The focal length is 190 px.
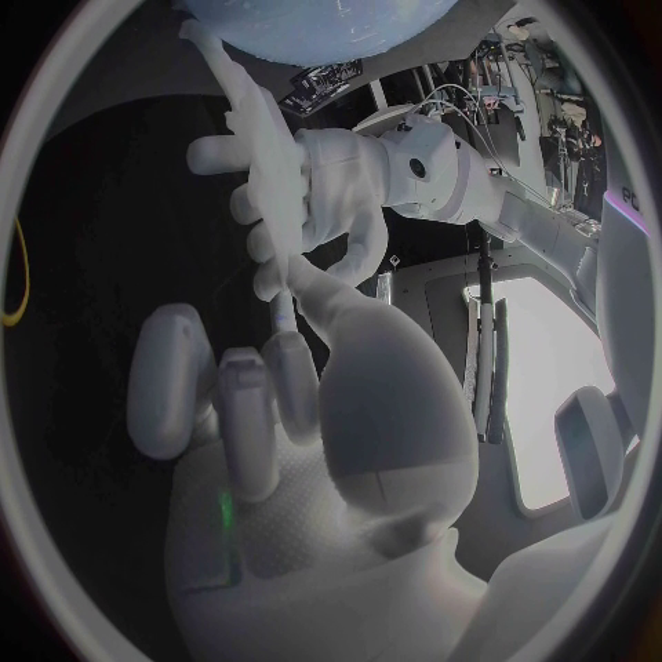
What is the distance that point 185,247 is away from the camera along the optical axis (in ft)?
1.363

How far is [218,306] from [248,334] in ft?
0.470

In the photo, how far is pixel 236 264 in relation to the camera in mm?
590

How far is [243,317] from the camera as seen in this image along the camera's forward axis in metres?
0.614

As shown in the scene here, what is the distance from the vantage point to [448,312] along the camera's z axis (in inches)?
73.34

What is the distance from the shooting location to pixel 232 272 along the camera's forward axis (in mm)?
573

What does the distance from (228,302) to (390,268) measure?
295.9cm

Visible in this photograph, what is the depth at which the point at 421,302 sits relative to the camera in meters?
2.197

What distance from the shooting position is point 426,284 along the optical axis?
2.354 meters

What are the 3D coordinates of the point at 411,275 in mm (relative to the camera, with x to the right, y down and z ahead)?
(1345, -704, 2686)

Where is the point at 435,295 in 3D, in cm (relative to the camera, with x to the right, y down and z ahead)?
(141.4, -36.6, 214.9)

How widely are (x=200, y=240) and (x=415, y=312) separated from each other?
88.34 inches

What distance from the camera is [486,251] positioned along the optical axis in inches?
20.19

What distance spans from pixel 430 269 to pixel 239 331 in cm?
283.3

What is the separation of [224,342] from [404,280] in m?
2.720

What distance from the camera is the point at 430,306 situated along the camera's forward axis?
81.52 inches

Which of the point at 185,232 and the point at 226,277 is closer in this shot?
the point at 185,232

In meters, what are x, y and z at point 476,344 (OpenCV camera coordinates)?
(0.469, 0.032, 0.467)

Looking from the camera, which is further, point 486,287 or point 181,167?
point 486,287

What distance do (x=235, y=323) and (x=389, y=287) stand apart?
101.81 inches
